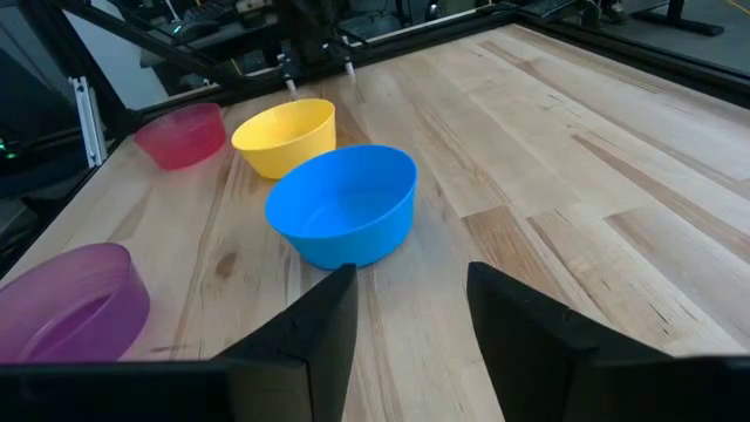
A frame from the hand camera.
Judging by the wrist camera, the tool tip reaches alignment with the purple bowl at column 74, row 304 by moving down.
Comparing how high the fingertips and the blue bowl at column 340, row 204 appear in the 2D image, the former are lower.
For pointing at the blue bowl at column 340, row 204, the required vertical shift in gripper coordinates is down.
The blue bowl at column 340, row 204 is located 247 millimetres from the end effector's fingertips.
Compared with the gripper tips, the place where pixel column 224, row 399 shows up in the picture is lower.
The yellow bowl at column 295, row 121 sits 383 millimetres from the gripper's fingertips.
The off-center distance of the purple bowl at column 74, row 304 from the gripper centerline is 268 millimetres to the left.
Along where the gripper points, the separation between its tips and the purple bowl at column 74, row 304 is 173 millimetres.
